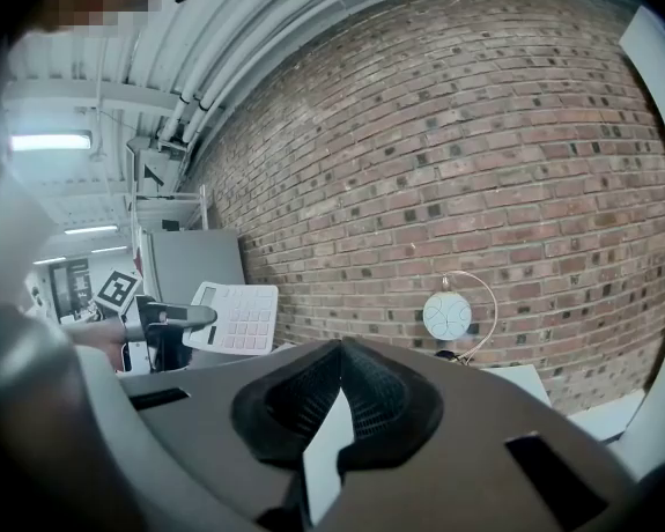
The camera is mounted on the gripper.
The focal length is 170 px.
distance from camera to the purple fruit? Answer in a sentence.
This photo doesn't show any purple fruit.
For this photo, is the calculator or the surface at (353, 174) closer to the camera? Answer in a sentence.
Between the calculator and the surface at (353, 174), the lens is nearest to the calculator.
